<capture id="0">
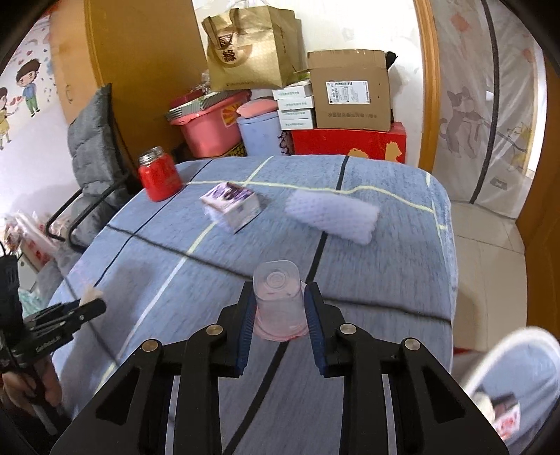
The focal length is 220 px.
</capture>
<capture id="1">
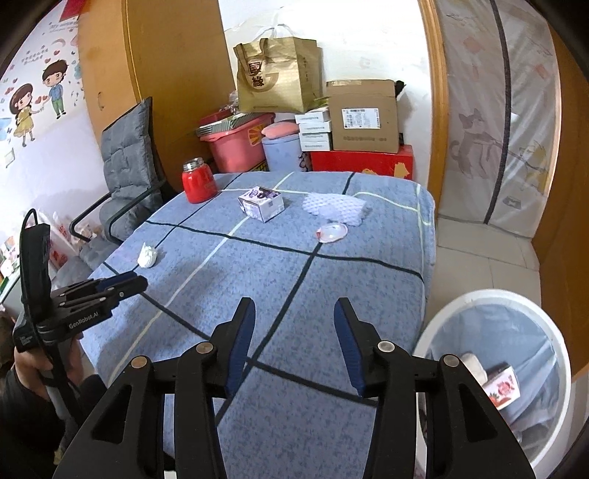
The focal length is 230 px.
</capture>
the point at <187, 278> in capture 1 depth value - 31.0 centimetres
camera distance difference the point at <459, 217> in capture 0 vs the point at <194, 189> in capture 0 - 47.8 centimetres
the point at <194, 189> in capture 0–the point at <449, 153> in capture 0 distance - 117.9 centimetres
